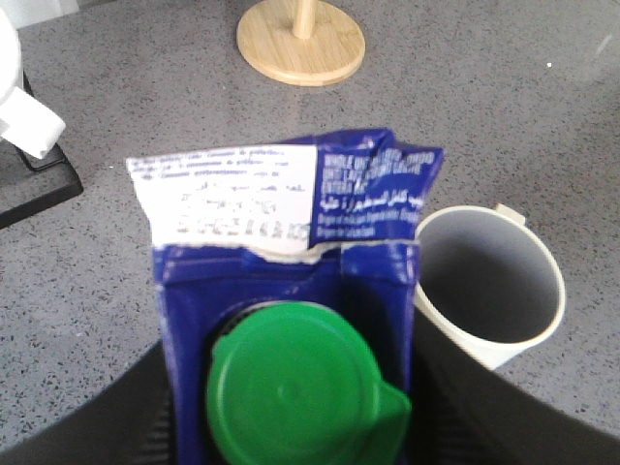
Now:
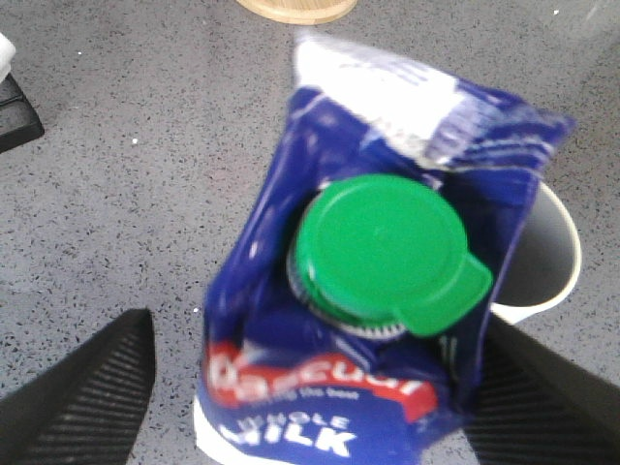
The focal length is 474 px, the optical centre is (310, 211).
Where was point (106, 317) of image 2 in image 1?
[136, 357]
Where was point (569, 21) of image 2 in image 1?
[562, 73]
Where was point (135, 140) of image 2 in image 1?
hidden
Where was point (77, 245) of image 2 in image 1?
[112, 291]
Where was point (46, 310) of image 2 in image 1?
[83, 351]
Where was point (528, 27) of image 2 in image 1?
[523, 80]
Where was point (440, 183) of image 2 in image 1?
moved
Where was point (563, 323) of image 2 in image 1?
[564, 360]
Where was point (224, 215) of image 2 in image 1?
hidden
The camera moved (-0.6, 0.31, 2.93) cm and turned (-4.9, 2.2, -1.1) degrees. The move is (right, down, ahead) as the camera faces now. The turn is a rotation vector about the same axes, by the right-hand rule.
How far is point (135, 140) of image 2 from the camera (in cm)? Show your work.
Same point in image 1: hidden, so can't triangulate
Depth by eye ~ 33.1 cm
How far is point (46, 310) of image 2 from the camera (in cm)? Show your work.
Same point in image 1: (83, 351)
Lens distortion: small
Without the rotation = (83, 351) rotated by (4.9, -2.2, 1.1) degrees = (63, 306)
Shift in x = 63 - 46 = 17 px
Pixels from centre = 63 - 310 = -247 px
Depth = (focal length * move right - pixels from centre * move ahead) / shift = (474 * (-0.6) - (-247) * 2.93) / 17 = (-284.4 - (-723.71)) / 17 = 439.31 / 17 = 25.8 cm
